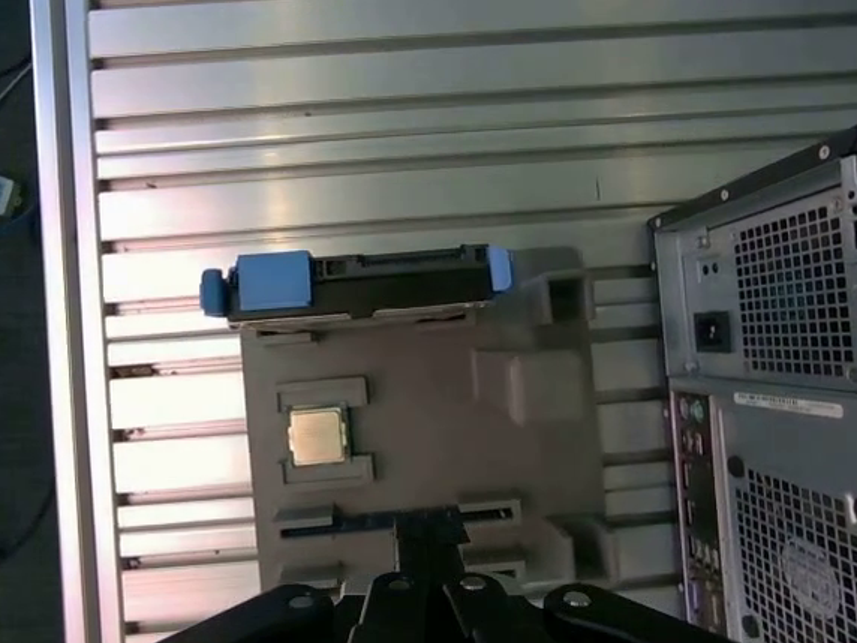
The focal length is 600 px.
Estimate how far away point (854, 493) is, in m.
0.229
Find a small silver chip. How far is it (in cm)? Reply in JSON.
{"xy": [316, 429], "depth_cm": 35.5}
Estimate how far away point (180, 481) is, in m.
0.373
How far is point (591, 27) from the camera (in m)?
0.390
